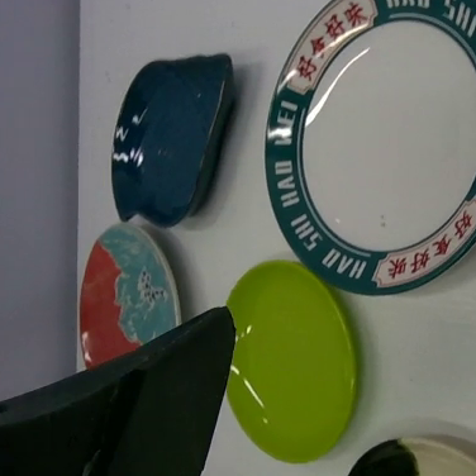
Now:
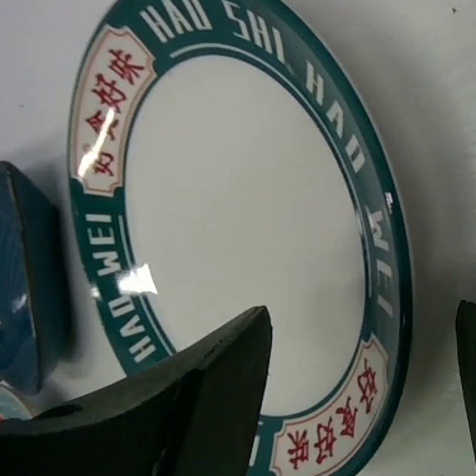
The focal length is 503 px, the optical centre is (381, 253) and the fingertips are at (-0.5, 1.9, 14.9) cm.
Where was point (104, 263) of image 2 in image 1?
[281, 137]
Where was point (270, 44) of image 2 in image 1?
[466, 25]
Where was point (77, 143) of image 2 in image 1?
[297, 54]
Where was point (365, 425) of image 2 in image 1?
[457, 242]
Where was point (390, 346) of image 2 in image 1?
out of view
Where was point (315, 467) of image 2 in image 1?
[409, 275]
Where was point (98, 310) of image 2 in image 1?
[264, 168]
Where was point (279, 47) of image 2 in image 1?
[472, 27]
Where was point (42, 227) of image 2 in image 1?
[225, 109]
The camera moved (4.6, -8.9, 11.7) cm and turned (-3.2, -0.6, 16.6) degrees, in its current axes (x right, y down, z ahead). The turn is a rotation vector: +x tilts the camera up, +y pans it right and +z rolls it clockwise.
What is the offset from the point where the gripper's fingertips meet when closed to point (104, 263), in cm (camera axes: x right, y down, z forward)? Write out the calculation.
In image 1: (281, 137)
Lens distortion: small
With the camera's turn undone = (281, 137) rotated by (3.2, 0.6, -16.6) degrees = (252, 141)
Parallax in x = 252 - 104 = 148 px
Pixels from centre = 252 - 381 = -129 px
Depth = (focal length * move right - pixels from centre * move ahead) / parallax = (503 * 4.6 - (-129) * 11.7) / 148 = (2313.8 - (-1509.3)) / 148 = 3823.1 / 148 = 25.8 cm
Right of the camera ≈ -14.4 cm
Down from the camera ≈ 0.6 cm
From the fingertips = (right, down, depth) - fingertips = (-14.4, 0.6, 25.8) - (-0.5, 1.9, 14.9) = (-13.9, -1.3, 10.9) cm
If I closed now, would that point be between the fingertips? no
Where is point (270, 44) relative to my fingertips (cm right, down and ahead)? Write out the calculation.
In image 1: (466, 25)
Lens distortion: small
With the camera's turn undone = (466, 25) rotated by (3.2, 0.6, -16.6) degrees = (399, -26)
Parallax in x = 399 - 270 = 129 px
Pixels from centre = 399 - 381 = 18 px
Depth = (focal length * move right - pixels from centre * move ahead) / parallax = (503 * 4.6 - 18 * 11.7) / 129 = (2313.8 - 210.6) / 129 = 2103.2 / 129 = 16.3 cm
Right of the camera = (x - centre x) * depth / focal length = (270 - 381) * 16.3 / 503 = -3.6 cm
Down from the camera = (y - centre y) * depth / focal length = (44 - 253) * 16.3 / 503 = -6.8 cm
From the fingertips = (right, down, depth) - fingertips = (-3.6, -6.8, 16.3) - (-0.5, 1.9, 14.9) = (-3.1, -8.7, 1.4) cm
If I closed now, would that point be between the fingertips? no
